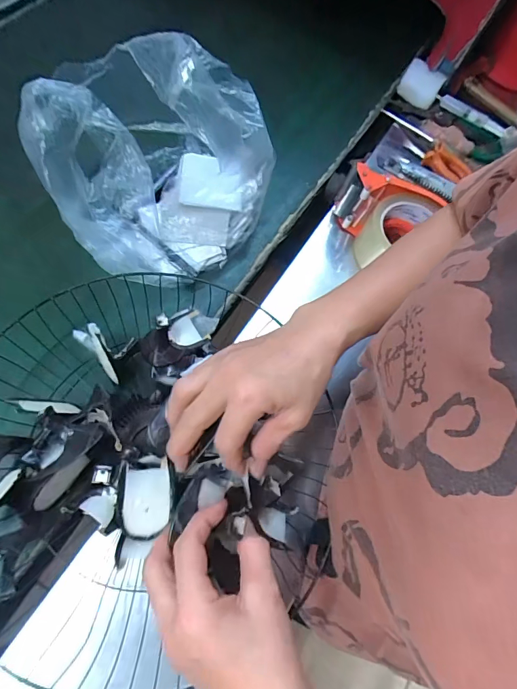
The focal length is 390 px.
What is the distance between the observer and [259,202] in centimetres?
53.2

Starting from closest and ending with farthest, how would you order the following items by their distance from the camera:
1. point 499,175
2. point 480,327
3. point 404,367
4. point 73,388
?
point 480,327
point 404,367
point 499,175
point 73,388

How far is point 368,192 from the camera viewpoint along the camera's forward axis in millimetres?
484

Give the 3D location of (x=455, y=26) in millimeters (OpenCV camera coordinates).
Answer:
(304, -490, 598)

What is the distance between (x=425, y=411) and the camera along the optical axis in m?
0.193

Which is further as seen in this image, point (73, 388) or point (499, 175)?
point (73, 388)

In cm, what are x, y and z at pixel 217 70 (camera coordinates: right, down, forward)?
(-4.5, -29.8, 42.1)

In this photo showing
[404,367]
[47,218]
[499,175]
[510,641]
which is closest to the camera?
[510,641]

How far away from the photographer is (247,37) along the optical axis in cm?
73.7

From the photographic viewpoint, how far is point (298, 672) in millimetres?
227

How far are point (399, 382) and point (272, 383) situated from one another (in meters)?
0.087

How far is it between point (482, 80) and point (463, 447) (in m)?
0.832

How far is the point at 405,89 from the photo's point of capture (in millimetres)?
686

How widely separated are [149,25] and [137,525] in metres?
0.917

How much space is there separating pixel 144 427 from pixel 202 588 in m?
0.201

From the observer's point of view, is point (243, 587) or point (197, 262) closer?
point (243, 587)

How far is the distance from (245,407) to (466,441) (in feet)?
0.456

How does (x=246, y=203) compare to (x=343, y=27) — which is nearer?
(x=246, y=203)

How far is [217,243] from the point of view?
1.650 ft

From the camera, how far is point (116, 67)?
0.441 m

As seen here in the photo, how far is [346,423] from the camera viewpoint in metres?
0.322

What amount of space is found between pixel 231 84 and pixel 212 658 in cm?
50.7

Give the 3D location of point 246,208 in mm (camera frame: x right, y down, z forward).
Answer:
(-16, -185, 529)
